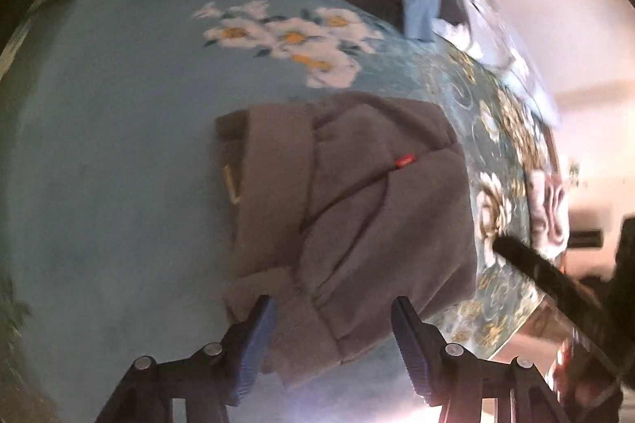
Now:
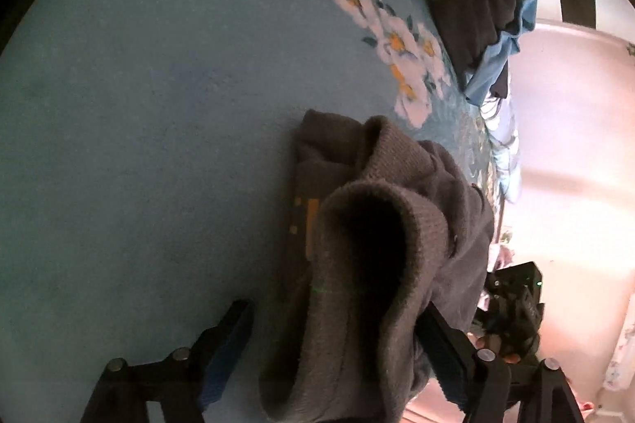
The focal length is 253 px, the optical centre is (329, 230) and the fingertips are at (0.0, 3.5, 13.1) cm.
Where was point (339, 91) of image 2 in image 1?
[244, 99]
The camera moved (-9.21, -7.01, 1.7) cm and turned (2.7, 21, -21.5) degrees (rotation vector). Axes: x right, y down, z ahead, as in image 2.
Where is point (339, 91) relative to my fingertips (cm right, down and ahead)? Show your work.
Same point in image 1: (244, 99)
Lens distortion: noticeable, but triangulation still works here
With the camera's turn undone = (244, 99) rotated by (-2.7, -21, 21.5) degrees = (194, 49)
Parallax in x = 194 - 339 = -145 px
Pixels from centre = 194 - 329 = -135 px
Depth = (focal length × move right - pixels from centre × move ahead) / parallax = (253 × (-9.21) - (-135) × 1.7) / (-145) = (-2330.13 - (-229.5)) / (-145) = -2100.63 / (-145) = 14.5 cm
Right of the camera ≈ 0.7 cm
Down from the camera ≈ -8.9 cm
Offset = (right, down, depth) - fingertips = (0.7, -8.9, 14.5) - (0.0, 3.5, 13.1) = (0.7, -12.4, 1.4) cm
Would closing now pinch that exact spot? no
